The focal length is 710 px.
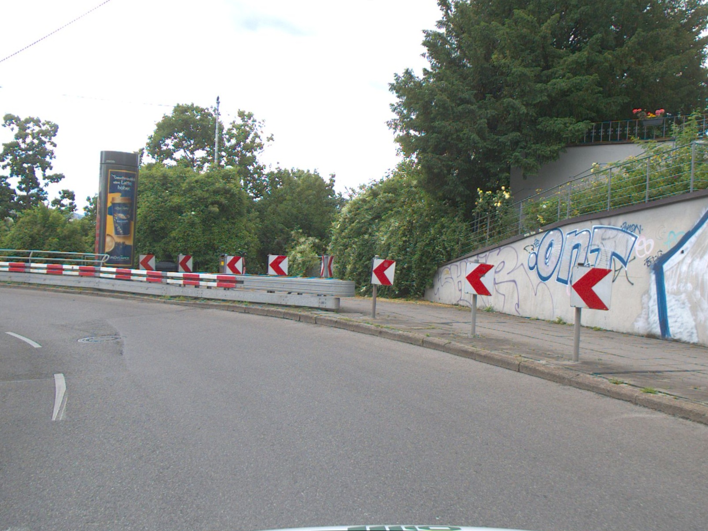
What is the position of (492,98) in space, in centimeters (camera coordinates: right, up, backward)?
(369, 424, -1900)

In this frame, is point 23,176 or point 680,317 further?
point 23,176

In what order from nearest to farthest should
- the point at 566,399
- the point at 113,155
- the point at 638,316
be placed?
the point at 566,399
the point at 638,316
the point at 113,155

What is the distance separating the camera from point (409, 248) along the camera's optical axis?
20665 millimetres

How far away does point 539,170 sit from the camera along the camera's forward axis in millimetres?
19551

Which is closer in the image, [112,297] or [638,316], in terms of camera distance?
[638,316]

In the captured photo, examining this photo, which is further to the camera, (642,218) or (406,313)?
(406,313)

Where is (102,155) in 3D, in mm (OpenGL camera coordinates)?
(-9414, 3948, -26961)

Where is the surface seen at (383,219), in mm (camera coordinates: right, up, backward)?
(950, 1414, -23147)

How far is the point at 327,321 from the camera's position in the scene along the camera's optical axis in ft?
48.8

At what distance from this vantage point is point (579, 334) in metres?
12.7

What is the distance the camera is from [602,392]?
8.54m

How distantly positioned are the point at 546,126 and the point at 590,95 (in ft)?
4.47

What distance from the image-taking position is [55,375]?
974 cm

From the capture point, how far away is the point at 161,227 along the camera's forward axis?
3266 centimetres

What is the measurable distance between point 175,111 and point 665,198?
3510 cm

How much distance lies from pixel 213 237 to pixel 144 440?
27.5 meters

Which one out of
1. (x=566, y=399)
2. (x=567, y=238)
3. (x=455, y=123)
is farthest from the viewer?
(x=455, y=123)

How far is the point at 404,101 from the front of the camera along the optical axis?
68.0 feet

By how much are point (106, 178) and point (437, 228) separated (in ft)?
44.7

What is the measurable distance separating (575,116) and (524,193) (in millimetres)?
2451

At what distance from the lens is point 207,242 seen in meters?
33.3

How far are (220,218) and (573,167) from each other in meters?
18.9
